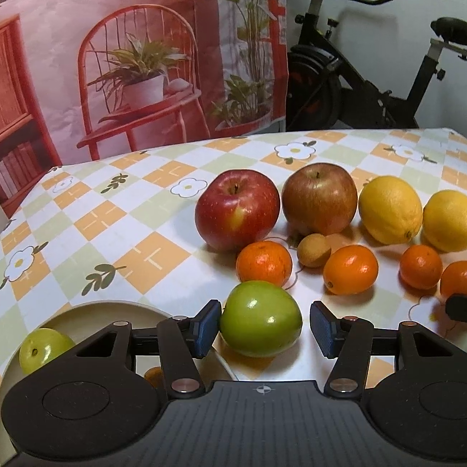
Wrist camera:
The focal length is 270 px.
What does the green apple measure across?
~43 millimeters

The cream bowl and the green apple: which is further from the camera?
The cream bowl

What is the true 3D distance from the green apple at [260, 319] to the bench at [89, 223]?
~249 millimeters

